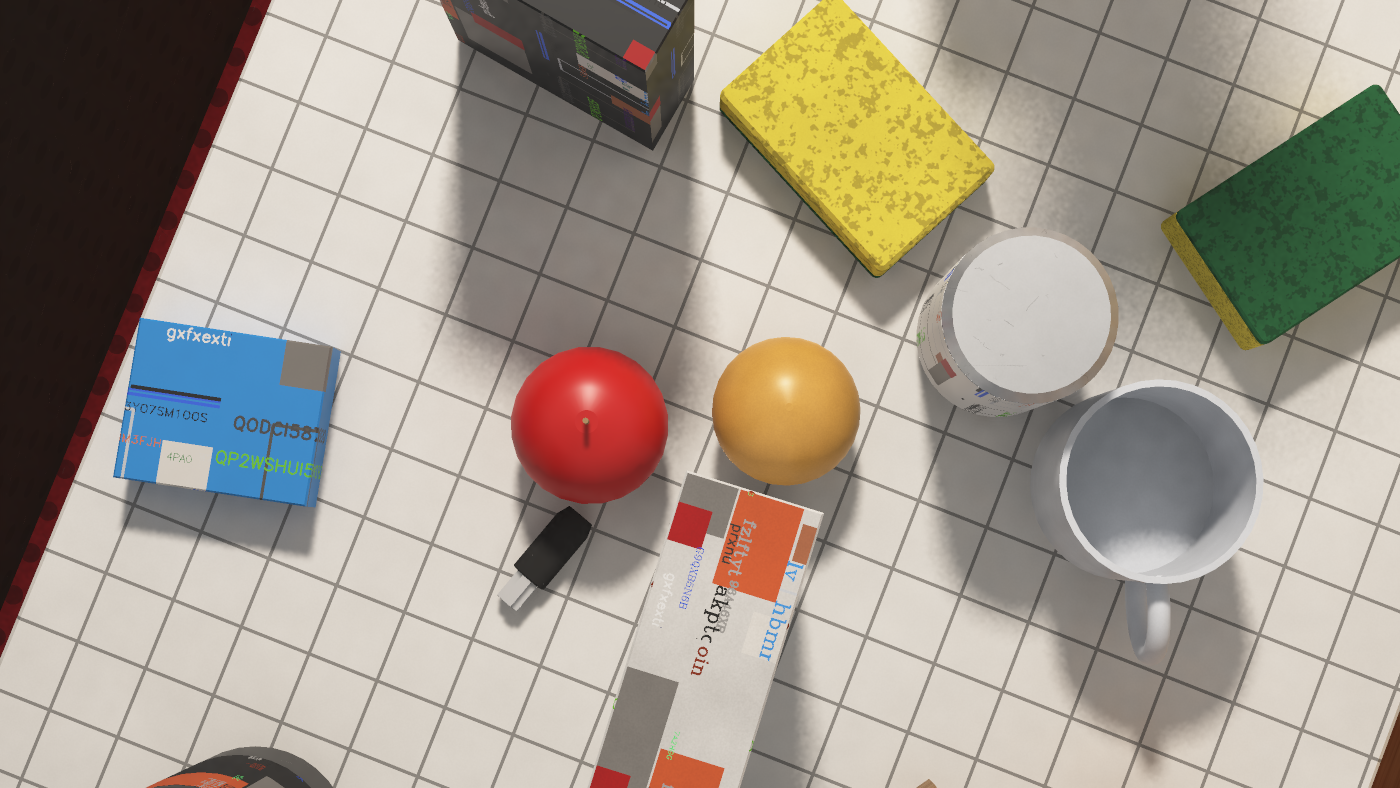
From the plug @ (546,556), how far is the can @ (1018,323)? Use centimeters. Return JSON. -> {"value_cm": 24.4}
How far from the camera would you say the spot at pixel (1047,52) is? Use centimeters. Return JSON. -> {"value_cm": 102.7}
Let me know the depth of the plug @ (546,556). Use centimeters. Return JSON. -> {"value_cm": 99.8}
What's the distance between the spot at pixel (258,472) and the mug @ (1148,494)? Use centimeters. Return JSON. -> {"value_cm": 40.7}
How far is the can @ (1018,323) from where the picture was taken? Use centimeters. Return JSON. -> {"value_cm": 90.8}
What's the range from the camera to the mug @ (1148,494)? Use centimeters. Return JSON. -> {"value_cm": 101.0}
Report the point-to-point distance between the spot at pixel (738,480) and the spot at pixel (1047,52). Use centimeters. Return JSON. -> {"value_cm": 24.8}
